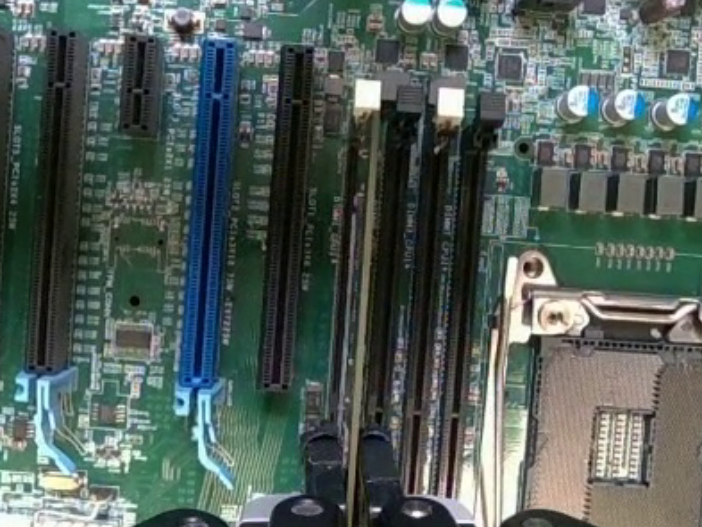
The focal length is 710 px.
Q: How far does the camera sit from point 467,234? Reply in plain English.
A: Point 467,234 is at a depth of 19.1cm.
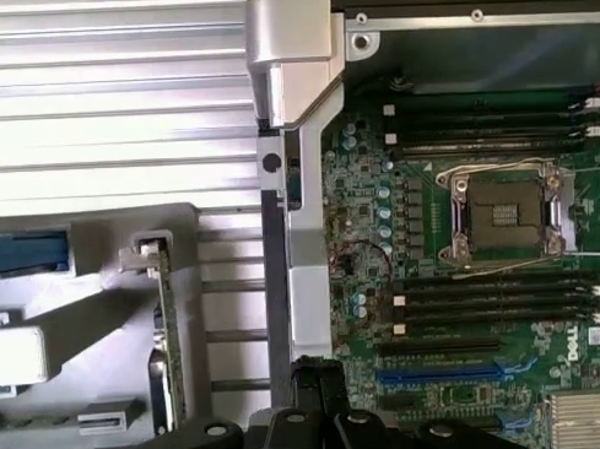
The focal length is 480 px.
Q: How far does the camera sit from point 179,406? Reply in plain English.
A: Point 179,406 is at a depth of 30.7cm.
